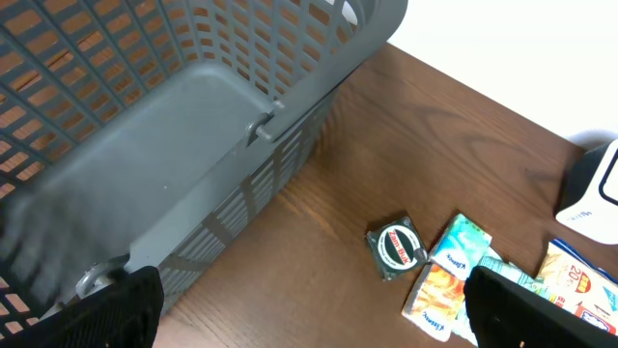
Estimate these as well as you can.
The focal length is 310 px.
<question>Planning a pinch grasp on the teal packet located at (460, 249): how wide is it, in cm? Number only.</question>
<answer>5.3</answer>
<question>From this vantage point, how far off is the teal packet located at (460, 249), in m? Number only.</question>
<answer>0.398</answer>
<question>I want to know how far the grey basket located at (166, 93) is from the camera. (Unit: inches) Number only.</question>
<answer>17.7</answer>
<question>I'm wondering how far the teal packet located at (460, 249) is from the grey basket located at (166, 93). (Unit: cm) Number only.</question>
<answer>45.4</answer>
